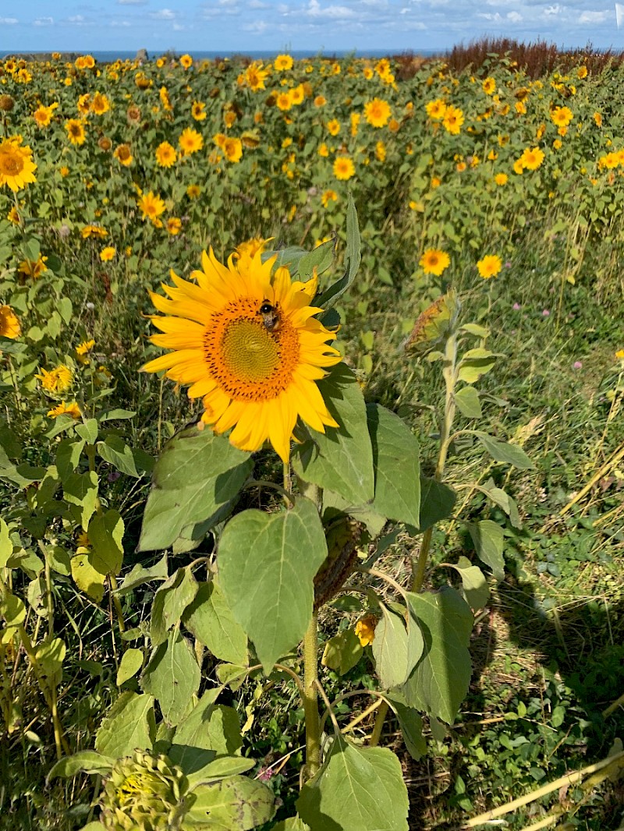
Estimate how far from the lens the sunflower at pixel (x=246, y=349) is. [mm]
653 millimeters

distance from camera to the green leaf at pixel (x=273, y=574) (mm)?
625 millimeters

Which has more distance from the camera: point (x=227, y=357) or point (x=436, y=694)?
Point (x=436, y=694)

